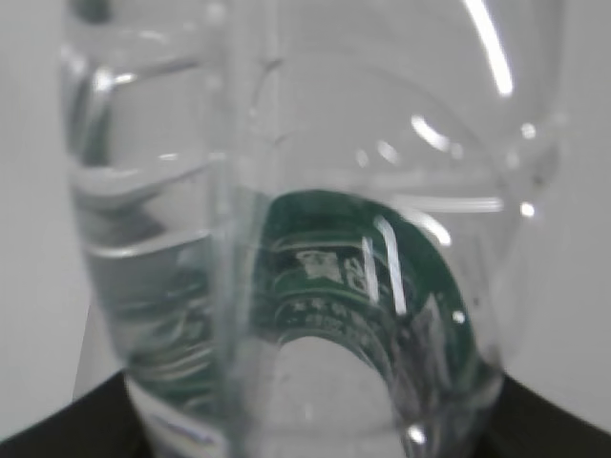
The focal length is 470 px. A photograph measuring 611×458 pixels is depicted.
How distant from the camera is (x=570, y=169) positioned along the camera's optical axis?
12.80 inches

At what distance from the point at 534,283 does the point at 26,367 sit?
0.344 meters

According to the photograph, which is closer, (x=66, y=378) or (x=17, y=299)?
(x=17, y=299)

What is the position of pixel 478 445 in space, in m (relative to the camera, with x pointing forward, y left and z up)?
(0.063, -0.023, -0.031)

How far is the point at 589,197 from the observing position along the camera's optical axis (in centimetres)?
32.2

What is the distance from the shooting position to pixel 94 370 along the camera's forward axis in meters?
0.404

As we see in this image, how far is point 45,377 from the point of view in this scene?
0.333 m

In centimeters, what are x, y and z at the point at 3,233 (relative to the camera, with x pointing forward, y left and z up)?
(28.4, 18.3, -1.3)

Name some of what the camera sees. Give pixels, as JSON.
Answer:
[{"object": "dark green label", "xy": [368, 287]}]

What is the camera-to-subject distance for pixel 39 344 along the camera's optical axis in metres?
0.325

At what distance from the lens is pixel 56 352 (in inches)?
13.75

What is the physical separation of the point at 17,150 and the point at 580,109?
1.226 ft

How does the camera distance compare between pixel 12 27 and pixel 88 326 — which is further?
pixel 88 326

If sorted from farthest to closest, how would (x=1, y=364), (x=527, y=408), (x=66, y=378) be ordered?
1. (x=66, y=378)
2. (x=1, y=364)
3. (x=527, y=408)

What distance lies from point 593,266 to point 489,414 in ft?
0.981

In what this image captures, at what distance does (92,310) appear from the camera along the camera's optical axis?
415 millimetres

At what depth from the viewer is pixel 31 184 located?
0.312 m

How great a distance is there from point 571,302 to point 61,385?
1.221 feet
